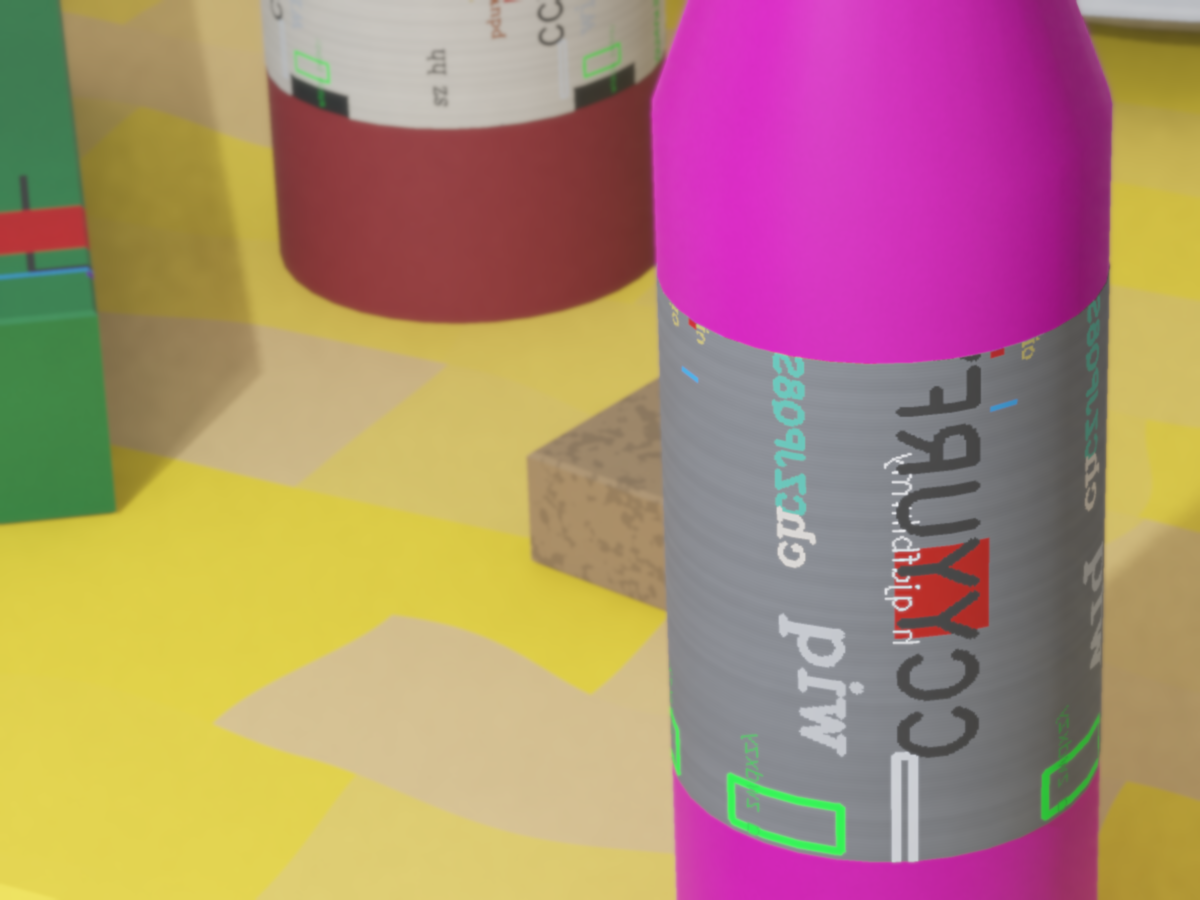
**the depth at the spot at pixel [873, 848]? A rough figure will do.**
62 cm

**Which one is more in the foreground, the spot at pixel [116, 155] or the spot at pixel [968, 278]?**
The spot at pixel [968, 278]

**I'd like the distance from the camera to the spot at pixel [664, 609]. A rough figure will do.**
76 cm

